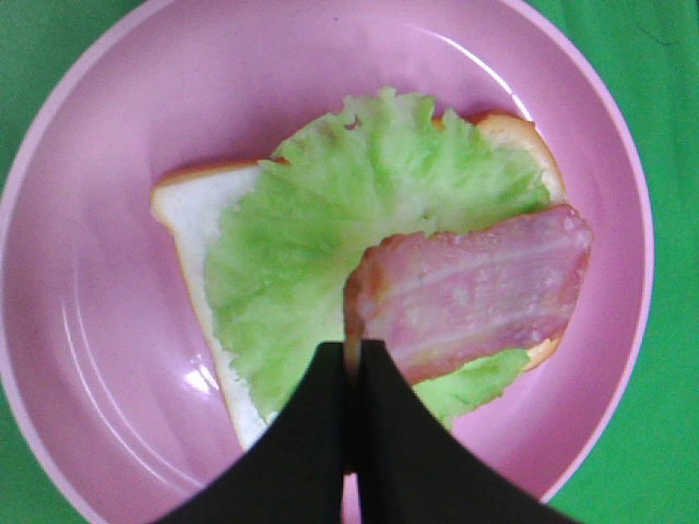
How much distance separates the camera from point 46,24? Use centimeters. 16.2
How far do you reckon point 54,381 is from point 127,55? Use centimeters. 9.7
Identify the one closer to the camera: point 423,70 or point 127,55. point 127,55
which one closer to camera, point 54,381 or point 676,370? point 54,381
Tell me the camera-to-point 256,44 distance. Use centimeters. 16.8
